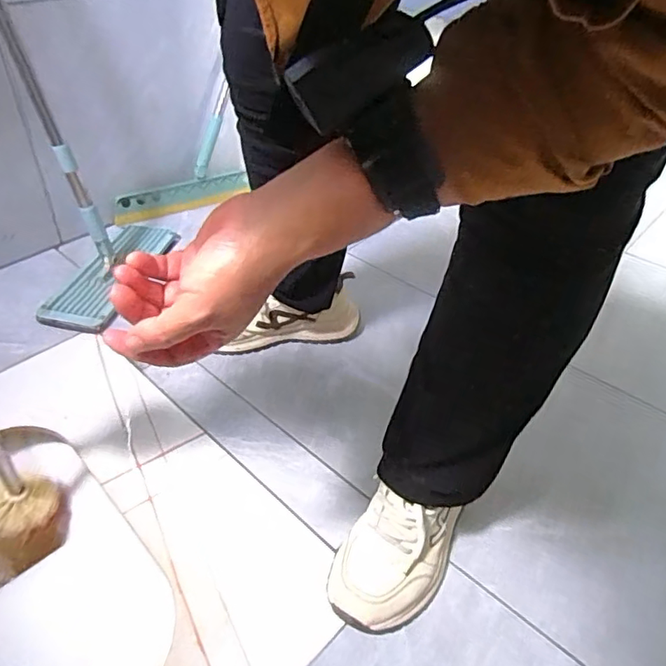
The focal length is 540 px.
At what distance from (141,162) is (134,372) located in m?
0.483

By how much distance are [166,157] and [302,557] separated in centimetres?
83.9

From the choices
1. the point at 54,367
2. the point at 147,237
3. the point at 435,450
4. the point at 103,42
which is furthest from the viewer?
the point at 147,237

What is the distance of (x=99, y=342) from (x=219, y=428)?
0.263m

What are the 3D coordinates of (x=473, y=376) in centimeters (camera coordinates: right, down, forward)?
(12.2, 3.8, 48.0)

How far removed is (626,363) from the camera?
100.3cm

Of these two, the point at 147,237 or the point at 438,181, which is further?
the point at 147,237

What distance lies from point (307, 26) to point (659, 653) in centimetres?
64.3

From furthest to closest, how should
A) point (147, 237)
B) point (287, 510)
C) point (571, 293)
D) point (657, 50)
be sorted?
1. point (147, 237)
2. point (287, 510)
3. point (571, 293)
4. point (657, 50)

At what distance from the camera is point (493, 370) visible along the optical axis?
1.536 ft

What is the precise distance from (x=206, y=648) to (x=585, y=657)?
0.372 meters

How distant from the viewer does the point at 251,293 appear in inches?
12.11

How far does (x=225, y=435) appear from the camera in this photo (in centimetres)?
71.5

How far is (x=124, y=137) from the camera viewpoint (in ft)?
3.327

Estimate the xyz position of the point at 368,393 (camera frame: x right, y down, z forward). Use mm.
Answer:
(49, 87, 780)

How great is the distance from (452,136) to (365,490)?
483mm

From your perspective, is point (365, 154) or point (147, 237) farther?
point (147, 237)

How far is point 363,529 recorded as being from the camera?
1.855ft

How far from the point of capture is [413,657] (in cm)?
52.7

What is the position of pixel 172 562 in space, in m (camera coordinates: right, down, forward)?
(-0.177, 0.251, 0.583)

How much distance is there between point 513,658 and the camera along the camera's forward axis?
530mm

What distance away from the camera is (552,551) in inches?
24.45
